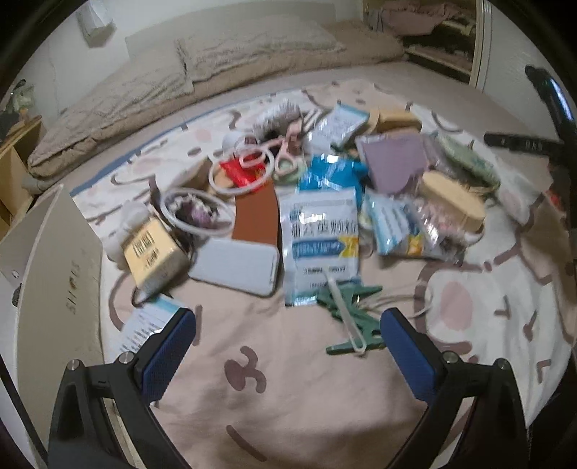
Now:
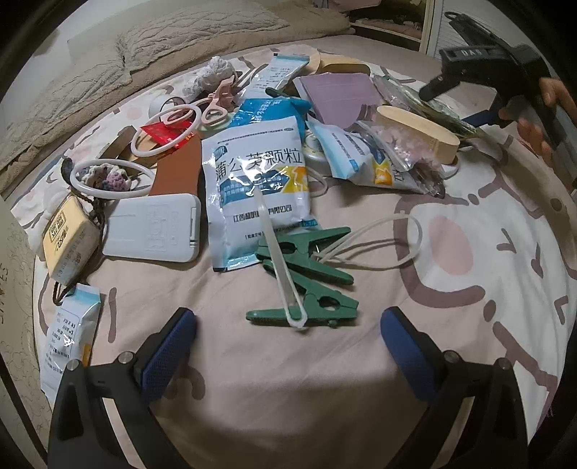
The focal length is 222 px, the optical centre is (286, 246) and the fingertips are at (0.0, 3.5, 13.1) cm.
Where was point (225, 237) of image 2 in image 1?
[295, 282]
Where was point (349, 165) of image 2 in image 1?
[391, 241]
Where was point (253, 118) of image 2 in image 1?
[320, 181]
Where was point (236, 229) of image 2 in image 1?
[303, 277]
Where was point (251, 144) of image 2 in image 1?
[320, 212]
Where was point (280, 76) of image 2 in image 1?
[343, 129]
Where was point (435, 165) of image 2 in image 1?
[459, 237]
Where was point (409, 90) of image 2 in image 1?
[454, 147]
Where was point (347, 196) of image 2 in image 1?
[385, 259]
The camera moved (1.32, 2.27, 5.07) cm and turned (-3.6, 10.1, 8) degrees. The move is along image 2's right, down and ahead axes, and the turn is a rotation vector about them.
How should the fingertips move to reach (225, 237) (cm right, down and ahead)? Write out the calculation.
Same point in image 1: (295, 282)
Lens distortion: small
Corrected for the turn = (295, 282) rotated by (3.6, -10.1, -8) degrees = (260, 269)
Disparity in x = 260 - 225 = 35 px
Pixels from centre = 260 - 286 = -26 px
Depth = (focal length × move right - pixels from centre × move ahead) / disparity = (222 × 1.32 - (-26) × 5.07) / 35 = (293.04 - (-131.82)) / 35 = 424.86 / 35 = 12.1 cm
Right of the camera = (x - centre x) × depth / focal length = (225 - 286) × 12.1 / 222 = -3.3 cm
Down from the camera = (y - centre y) × depth / focal length = (237 - 246) × 12.1 / 222 = -0.5 cm
Offset = (right, down, depth) - fingertips = (-3.3, -0.5, 12.1) - (0.0, 3.5, 13.1) = (-3.3, -4.0, -1.0) cm
If I closed now, would that point be between the fingertips? no
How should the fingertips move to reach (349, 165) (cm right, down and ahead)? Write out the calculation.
Same point in image 1: (391, 241)
Lens distortion: too large to triangulate
Depth by eye ≈ 11.9 cm
Right of the camera ≈ 3.7 cm
Down from the camera ≈ -4.8 cm
Offset = (right, down, depth) - fingertips = (3.7, -4.8, 11.9) - (0.0, 3.5, 13.1) = (3.7, -8.3, -1.2) cm
If I closed now, would that point be between the fingertips? no
